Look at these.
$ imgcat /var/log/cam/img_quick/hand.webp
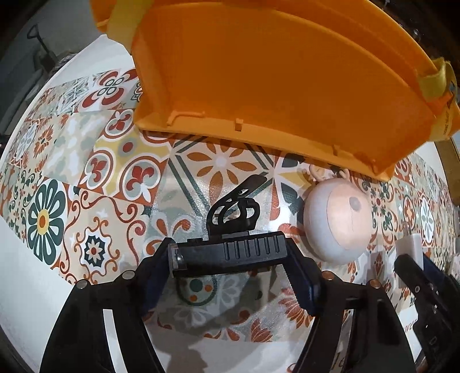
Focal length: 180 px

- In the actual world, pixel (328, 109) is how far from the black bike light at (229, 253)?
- My estimate is 11.9 cm.
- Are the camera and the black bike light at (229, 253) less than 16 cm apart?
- yes
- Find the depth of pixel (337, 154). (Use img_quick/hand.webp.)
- Looks like 14.3 cm.
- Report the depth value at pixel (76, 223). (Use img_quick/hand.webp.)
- About 11.7 cm.
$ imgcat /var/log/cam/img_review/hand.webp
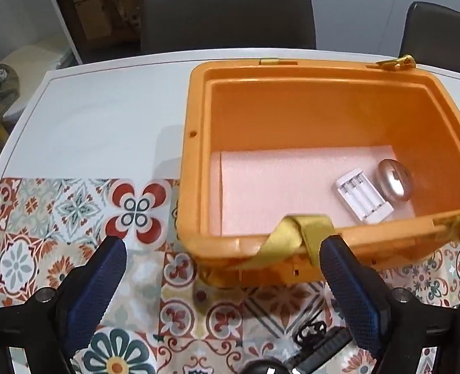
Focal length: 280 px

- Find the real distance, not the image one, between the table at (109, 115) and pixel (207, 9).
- Somewhere around 30.1 cm.
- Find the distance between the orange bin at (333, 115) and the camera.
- Close to 31.0 cm.
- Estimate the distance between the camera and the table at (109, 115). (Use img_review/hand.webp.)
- Close to 43.4 cm.
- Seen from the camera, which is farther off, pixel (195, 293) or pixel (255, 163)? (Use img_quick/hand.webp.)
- Probably pixel (255, 163).
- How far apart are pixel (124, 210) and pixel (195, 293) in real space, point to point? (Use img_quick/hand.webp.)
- Looks like 8.6 cm.
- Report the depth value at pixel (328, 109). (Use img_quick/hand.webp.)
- About 10.2 cm.
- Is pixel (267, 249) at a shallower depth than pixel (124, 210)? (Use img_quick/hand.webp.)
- yes
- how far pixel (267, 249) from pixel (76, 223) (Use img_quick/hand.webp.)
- It comes to 16.4 cm.
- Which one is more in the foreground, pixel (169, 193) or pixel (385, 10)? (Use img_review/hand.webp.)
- Looks like pixel (169, 193).
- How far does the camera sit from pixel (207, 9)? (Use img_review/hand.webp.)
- The camera is 49.1 cm from pixel (207, 9).
